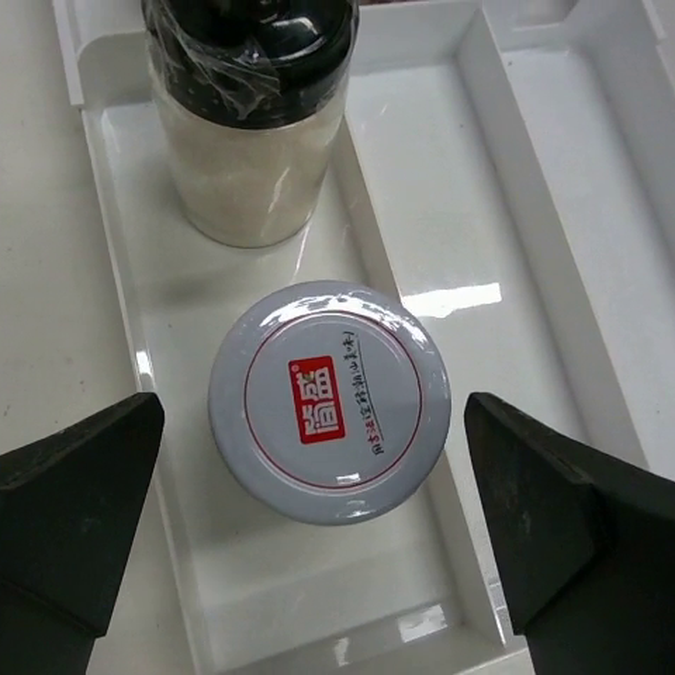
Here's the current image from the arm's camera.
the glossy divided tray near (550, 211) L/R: right
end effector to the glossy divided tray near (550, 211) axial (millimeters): 116
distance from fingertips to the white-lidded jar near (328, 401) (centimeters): 1.5
